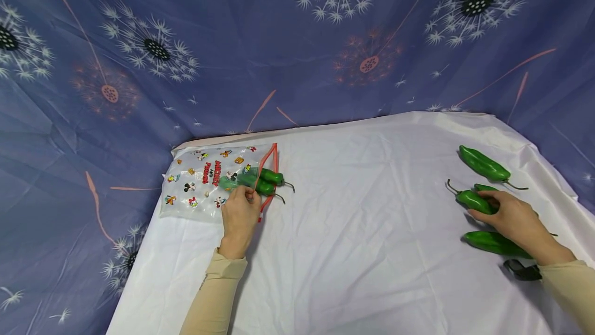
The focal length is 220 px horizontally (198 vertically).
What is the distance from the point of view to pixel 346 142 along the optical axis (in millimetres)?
656

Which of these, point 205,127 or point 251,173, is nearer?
point 251,173

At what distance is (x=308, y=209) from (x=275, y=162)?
0.173 metres

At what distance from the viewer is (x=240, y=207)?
1.442 feet

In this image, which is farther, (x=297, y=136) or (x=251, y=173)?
(x=297, y=136)

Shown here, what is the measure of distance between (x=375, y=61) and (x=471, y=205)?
405mm

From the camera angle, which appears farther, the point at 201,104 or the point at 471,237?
the point at 201,104

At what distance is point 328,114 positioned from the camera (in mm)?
622

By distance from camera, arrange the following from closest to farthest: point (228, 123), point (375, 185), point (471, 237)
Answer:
point (471, 237) → point (375, 185) → point (228, 123)

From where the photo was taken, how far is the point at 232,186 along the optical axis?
1.847ft

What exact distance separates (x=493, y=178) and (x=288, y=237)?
1.710 ft

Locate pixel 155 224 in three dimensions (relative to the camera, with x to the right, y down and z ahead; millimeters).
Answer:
(-361, 160, 551)

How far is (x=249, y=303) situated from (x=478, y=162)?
2.118 feet

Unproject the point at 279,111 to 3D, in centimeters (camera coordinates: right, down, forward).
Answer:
(-4.7, -16.8, 58.5)

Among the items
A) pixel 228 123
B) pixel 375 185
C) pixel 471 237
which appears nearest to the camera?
pixel 471 237

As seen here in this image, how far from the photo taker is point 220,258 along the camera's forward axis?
397mm

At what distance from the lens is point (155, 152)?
24.32 inches

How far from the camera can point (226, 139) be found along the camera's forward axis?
2.320 feet

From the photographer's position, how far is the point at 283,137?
2.246 ft

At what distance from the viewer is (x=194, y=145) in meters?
0.695

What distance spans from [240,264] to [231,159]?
0.960 feet

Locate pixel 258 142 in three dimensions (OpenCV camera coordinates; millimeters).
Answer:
(-122, -85, 674)

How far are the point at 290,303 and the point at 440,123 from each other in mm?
668
